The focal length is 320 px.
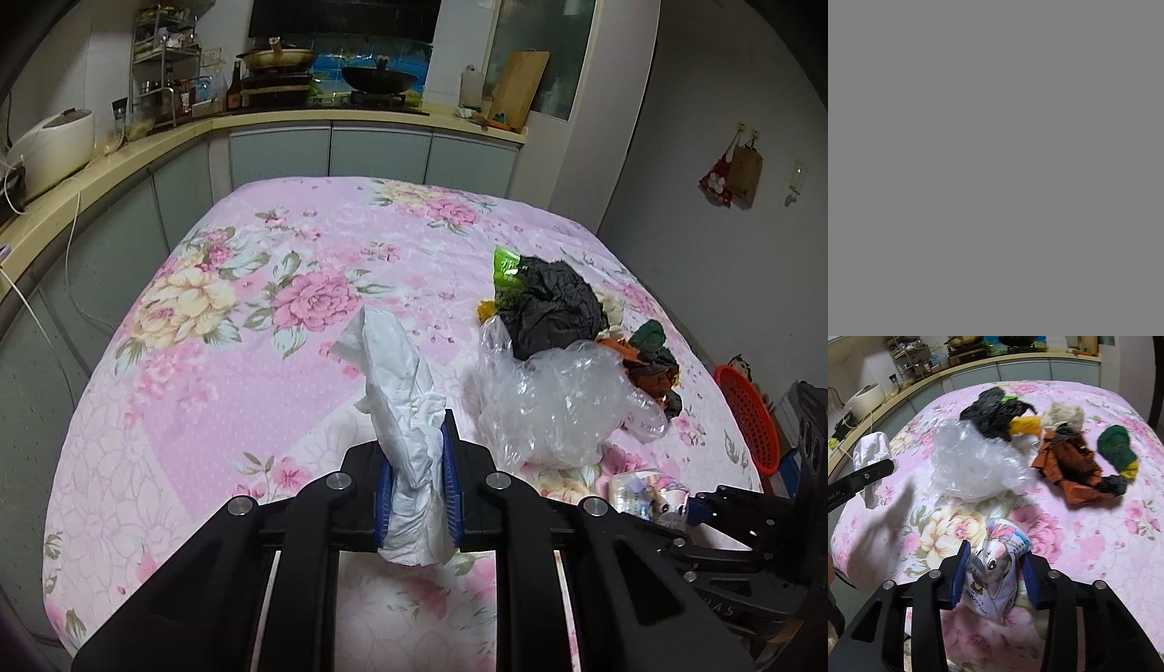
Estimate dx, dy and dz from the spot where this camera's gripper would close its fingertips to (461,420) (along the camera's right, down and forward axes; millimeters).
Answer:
(30, 14, 67)

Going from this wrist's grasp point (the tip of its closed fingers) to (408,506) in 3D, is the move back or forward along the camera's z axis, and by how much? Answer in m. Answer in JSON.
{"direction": "back", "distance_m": 0.048}

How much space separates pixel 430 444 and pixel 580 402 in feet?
0.313

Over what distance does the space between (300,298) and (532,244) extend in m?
0.326

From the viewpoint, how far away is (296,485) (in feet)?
0.493

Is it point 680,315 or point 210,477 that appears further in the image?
point 680,315

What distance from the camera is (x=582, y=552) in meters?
0.051

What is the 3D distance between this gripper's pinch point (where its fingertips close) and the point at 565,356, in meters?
0.088

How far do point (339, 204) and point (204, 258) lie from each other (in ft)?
0.642

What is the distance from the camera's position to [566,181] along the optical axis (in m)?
0.944

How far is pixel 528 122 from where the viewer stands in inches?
38.97

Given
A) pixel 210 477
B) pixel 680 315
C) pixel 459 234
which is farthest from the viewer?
pixel 680 315

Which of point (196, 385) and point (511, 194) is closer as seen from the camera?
point (196, 385)

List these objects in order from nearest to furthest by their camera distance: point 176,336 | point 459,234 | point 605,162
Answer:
point 176,336 < point 459,234 < point 605,162

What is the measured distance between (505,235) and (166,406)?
0.431 metres

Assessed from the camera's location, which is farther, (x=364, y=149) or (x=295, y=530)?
(x=364, y=149)

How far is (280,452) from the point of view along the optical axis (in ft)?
0.531

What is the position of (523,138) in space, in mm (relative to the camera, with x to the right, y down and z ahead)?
(444, -828, 1035)

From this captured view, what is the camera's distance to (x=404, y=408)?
9.4 centimetres

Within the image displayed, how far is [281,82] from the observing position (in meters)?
0.792

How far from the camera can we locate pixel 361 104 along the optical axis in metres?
1.015

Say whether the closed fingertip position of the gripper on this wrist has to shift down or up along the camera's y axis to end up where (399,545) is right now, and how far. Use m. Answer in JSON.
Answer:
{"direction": "down", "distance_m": 0.026}

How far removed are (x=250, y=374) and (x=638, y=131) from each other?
9.120ft

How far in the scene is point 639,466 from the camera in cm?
18.3

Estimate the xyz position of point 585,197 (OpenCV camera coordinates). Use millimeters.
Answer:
(659, -557, 1004)

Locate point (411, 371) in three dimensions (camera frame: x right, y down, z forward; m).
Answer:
(-0.001, 0.009, 0.104)

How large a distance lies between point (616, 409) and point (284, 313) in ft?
0.789
